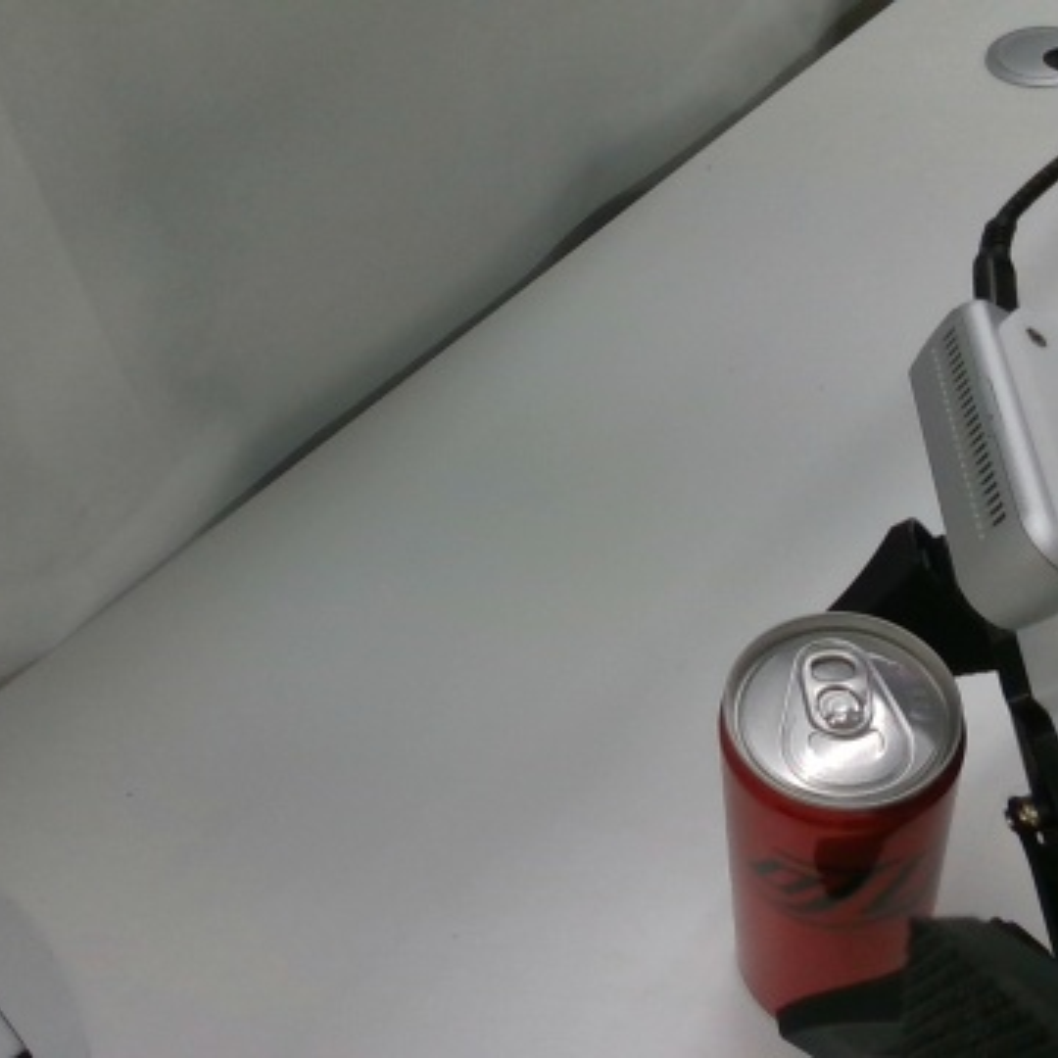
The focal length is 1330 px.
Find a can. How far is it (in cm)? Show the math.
Location: (839, 718)
Edges: (726, 818), (952, 803)
Size in the image = sqrt((952 - 726)**2 + (818 - 803)**2) = 226 px
Real size ~ 5.0 cm
Distance = focal length * real size / size in the image = 1330 * 5.0 / 226 = 29.4 cm
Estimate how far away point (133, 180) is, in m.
0.46
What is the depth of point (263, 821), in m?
0.47
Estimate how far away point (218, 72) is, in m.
0.46
